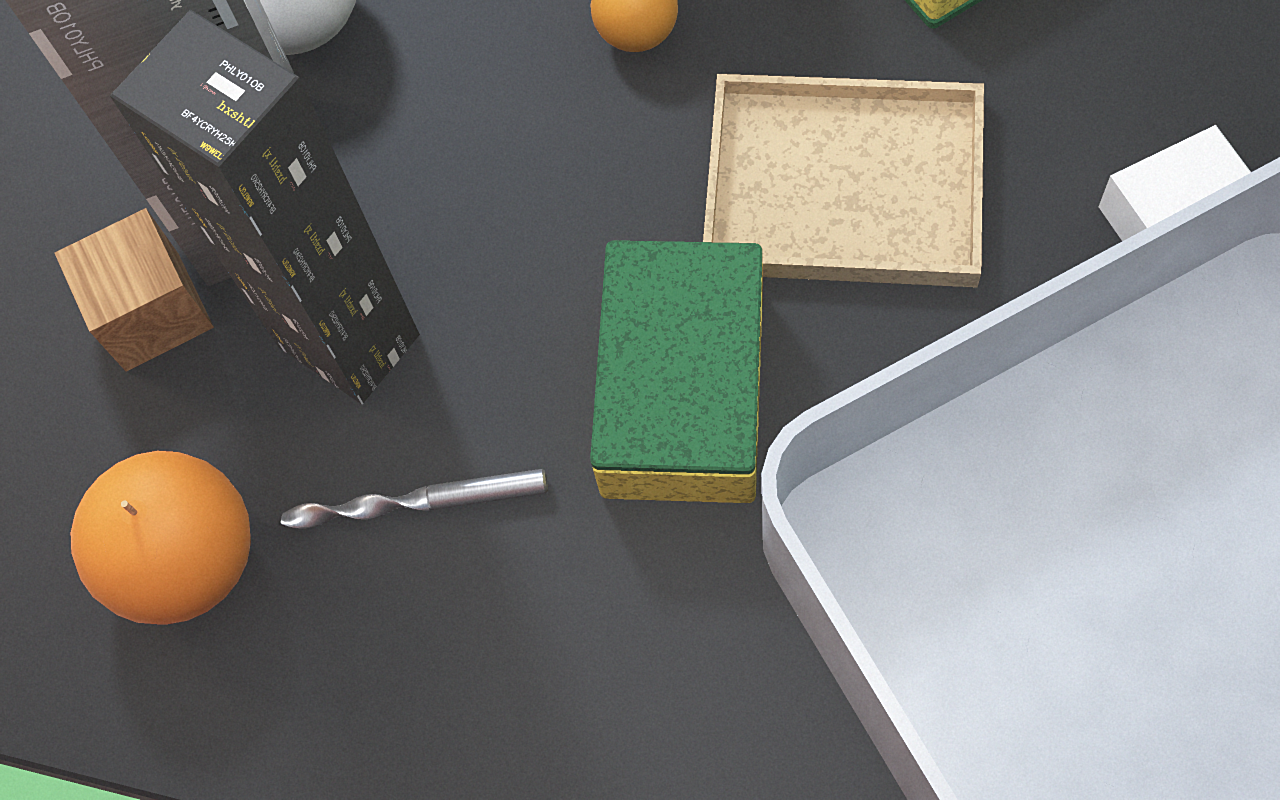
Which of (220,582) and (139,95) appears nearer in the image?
(139,95)

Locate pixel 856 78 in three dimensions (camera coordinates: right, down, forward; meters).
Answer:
(0.095, -0.142, 0.731)

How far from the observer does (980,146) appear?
70.0 cm

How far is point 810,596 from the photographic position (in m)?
0.59

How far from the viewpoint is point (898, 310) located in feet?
2.26

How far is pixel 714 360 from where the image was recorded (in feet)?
2.10

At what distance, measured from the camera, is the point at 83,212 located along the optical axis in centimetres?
73.4

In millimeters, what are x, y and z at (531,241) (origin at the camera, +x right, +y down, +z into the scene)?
(-47, -68, 712)

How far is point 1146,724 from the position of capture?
614mm

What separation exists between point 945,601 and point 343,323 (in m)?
0.25

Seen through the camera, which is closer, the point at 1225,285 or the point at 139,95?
the point at 139,95

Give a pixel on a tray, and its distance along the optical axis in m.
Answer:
(850, 177), 0.709 m

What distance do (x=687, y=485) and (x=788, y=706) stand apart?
92mm

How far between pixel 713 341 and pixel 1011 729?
18.4 cm

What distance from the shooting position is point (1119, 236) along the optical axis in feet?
2.27

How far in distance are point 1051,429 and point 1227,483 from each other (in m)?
0.07

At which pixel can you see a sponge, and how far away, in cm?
[678,372], 64.0 cm

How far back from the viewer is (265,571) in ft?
2.18

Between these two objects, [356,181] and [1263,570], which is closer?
[1263,570]
